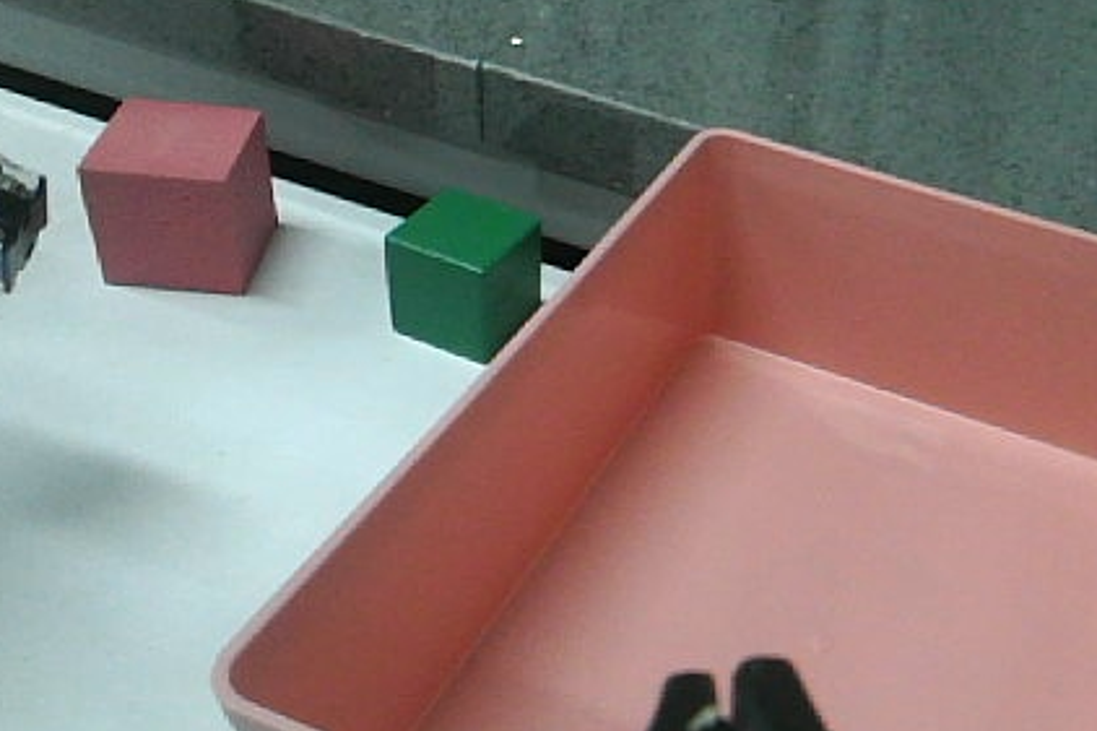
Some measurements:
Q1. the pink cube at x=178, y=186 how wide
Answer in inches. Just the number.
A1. 3.2

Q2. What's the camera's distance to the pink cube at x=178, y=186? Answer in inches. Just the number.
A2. 21.1

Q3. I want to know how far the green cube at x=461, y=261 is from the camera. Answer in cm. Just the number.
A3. 52.8

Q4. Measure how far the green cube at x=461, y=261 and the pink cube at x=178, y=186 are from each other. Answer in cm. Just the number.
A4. 12.3

